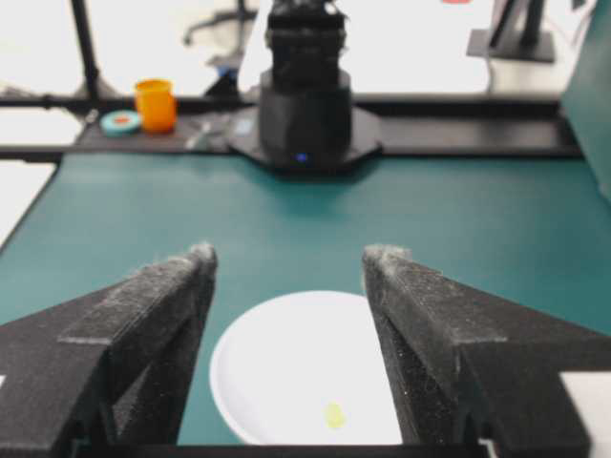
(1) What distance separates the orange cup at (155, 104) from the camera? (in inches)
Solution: 34.9 inches
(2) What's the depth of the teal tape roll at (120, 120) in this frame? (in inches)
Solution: 35.8 inches
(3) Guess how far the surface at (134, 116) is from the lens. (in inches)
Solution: 36.3 inches
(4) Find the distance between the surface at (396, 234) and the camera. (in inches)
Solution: 26.5 inches
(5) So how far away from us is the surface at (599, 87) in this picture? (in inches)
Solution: 30.9 inches
